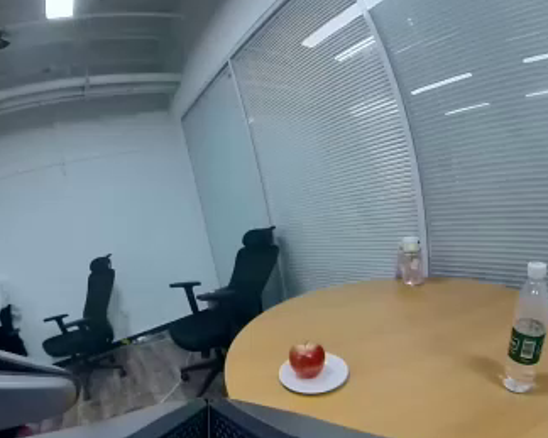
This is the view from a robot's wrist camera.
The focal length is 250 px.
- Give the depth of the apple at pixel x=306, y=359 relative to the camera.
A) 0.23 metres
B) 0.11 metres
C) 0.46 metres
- C
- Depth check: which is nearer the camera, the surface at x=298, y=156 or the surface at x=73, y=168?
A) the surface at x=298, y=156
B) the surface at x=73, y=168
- A
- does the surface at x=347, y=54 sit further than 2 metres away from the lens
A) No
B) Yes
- A
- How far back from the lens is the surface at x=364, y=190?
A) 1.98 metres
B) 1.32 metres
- B
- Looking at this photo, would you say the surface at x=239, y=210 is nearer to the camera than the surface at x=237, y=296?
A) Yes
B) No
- B
